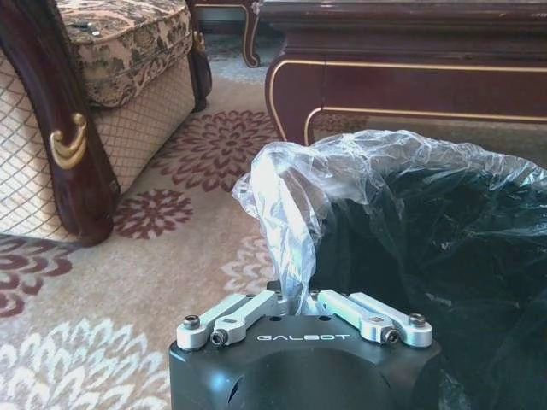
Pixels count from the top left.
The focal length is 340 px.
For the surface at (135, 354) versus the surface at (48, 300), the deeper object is the surface at (48, 300).
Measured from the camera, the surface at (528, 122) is 661 mm away.
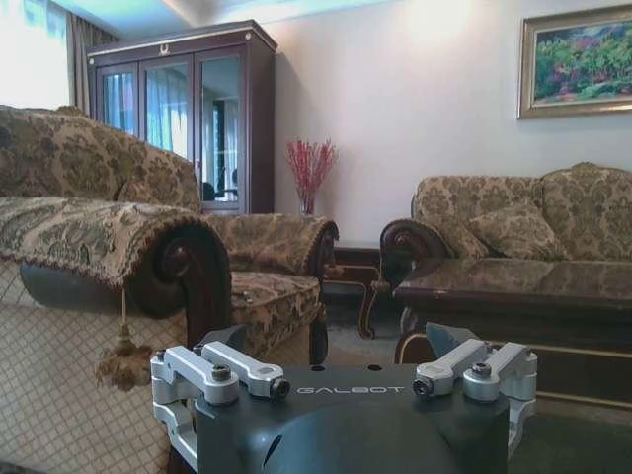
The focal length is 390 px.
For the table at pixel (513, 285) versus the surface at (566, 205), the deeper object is the surface at (566, 205).
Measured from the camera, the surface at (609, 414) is 700 mm away.
